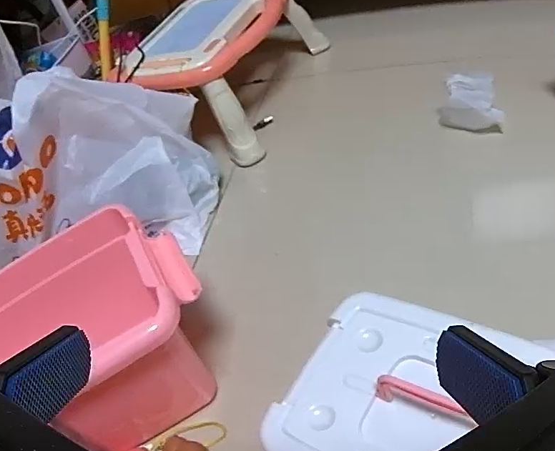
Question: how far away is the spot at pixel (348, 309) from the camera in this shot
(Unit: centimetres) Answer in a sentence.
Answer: It's roughly 51.8 cm from the lens.

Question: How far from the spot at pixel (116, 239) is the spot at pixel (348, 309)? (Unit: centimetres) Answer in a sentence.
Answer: My estimate is 24.4 cm.

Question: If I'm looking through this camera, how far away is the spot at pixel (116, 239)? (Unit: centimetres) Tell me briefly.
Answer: Around 53.2 cm.

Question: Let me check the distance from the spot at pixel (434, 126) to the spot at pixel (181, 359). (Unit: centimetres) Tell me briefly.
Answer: Just about 46.0 cm.

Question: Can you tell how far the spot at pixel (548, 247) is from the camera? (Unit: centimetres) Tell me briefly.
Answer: Maybe 51.0 cm.

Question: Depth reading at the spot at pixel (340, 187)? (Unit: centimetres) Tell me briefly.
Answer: Roughly 66.7 cm from the viewpoint.

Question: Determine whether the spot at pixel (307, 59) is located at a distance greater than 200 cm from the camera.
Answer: no

